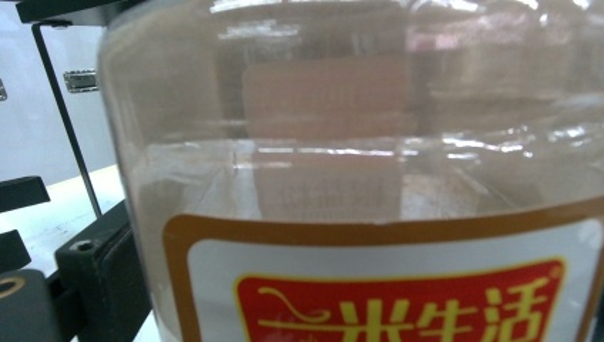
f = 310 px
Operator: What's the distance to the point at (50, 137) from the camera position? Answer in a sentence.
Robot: The distance from the camera to the point at (50, 137) is 1.51 m.
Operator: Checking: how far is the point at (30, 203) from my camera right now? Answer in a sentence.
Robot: Looking through the camera, the point at (30, 203) is about 0.25 m away.
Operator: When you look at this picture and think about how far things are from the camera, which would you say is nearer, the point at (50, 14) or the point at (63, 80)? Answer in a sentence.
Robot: Between the point at (50, 14) and the point at (63, 80), the one that comes first in depth is the point at (50, 14).
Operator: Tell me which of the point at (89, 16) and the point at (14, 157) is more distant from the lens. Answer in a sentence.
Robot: Of the point at (89, 16) and the point at (14, 157), the one farther from the camera is the point at (14, 157).
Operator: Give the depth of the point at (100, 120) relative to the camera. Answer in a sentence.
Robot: The distance from the camera to the point at (100, 120) is 1.66 m.
